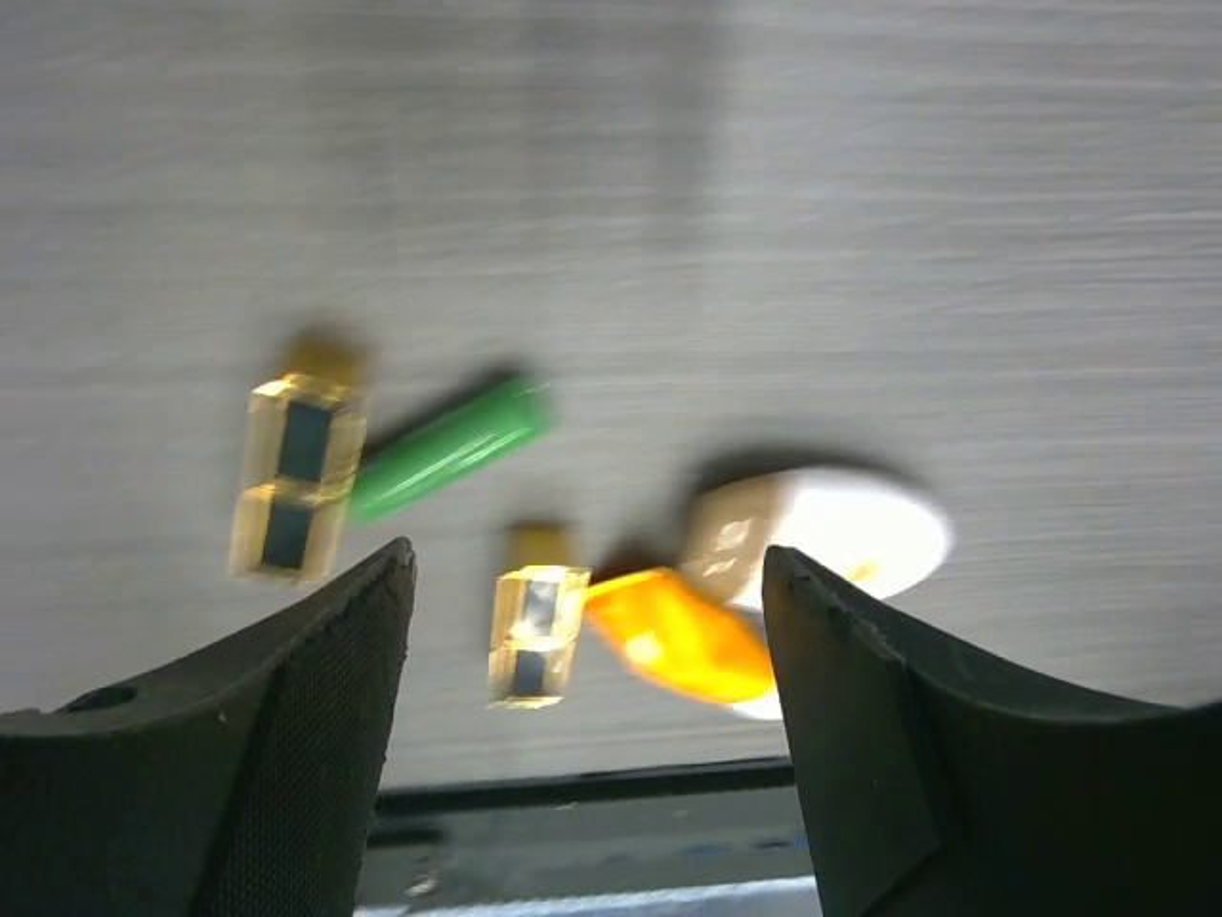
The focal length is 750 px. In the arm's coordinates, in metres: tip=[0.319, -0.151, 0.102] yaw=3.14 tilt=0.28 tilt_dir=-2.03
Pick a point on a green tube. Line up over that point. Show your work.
Green tube: at (506, 415)
Spot straight below the gripper: (560, 349)
Offset right in the image ≈ -0.017 m
Offset up in the image ≈ -0.012 m
Image right, in the arm's axes = (cos(yaw), sin(yaw)) = (cos(3.14), sin(3.14)) = (-1.000, 0.002)
Image up, in the arm's axes = (-sin(yaw), cos(yaw)) = (-0.002, -1.000)
Move = offset right · image right + offset up · image up = -0.017 · (-1.000, 0.002) + (-0.012) · (-0.002, -1.000) = (0.017, 0.012) m
Target = tip + move = (0.319, -0.151) + (0.017, 0.012) = (0.336, -0.139) m
Length of the move = √(0.017² + 0.012²) = 0.021 m
Lined up to begin with (within 0.02 m)? 0.021 ≥ 0.02, so no
